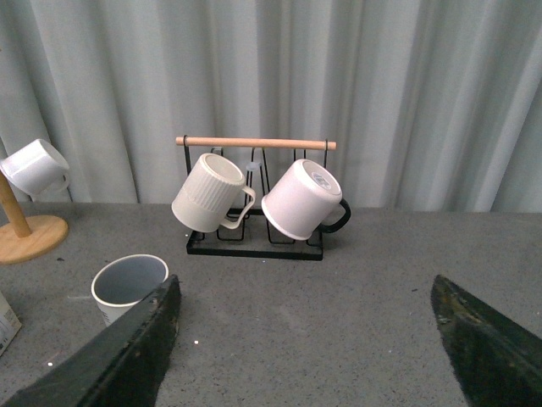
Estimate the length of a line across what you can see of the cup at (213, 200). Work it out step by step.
True size ≈ 11.6 cm
Opposite edges: (195, 230), (235, 165)
Apparent size = √((235 − 195)² + (230 − 165)²) = 76 px
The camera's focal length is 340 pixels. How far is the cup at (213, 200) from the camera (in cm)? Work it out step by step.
Distance from the camera = focal length × true size / apparent size = 340 × 11.6 / 76 = 51.9 cm
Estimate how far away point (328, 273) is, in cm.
52.4
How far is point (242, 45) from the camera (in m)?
0.562
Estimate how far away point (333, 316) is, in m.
0.451
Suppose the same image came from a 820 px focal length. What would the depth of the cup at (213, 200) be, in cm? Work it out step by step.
Distance from the camera = focal length × true size / apparent size = 820 × 11.6 / 76 = 125.2 cm
